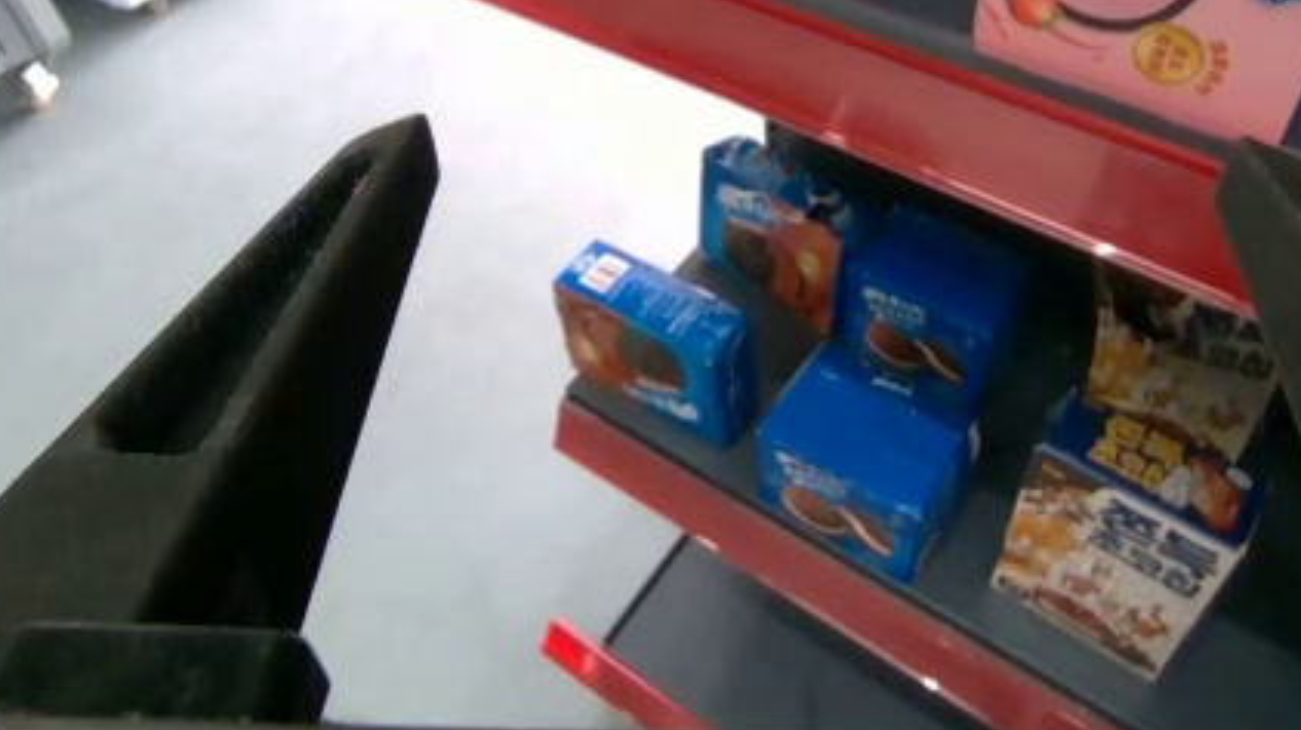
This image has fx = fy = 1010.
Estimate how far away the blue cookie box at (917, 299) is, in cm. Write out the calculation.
Real size ≈ 11.2 cm
Endpoints: (849, 265), (1007, 344)
Size in the image = sqrt((1007 - 849)^2 + (344 - 265)^2) = 177 px
Depth = focal length * real size / size in the image = 1010 * 11.2 / 177 = 63.9 cm
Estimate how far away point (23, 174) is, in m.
1.543
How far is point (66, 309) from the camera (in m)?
1.360
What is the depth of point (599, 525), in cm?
117.0
